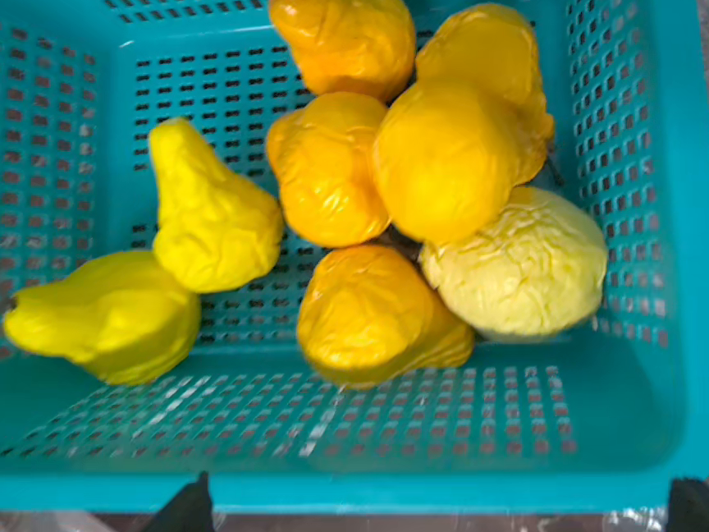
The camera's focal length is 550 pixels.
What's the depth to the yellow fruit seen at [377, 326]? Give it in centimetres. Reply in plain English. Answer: The yellow fruit seen at [377, 326] appears at a camera distance of 24.8 cm.
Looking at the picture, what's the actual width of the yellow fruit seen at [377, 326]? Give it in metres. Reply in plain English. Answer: The yellow fruit seen at [377, 326] is roughly 0.069 m across.
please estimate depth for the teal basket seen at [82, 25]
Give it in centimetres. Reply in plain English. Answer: The z-distance from the camera to the teal basket seen at [82, 25] is 33.3 cm.
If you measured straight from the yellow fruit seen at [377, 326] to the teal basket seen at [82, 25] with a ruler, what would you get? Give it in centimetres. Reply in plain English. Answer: The yellow fruit seen at [377, 326] and the teal basket seen at [82, 25] are 25.4 cm apart.
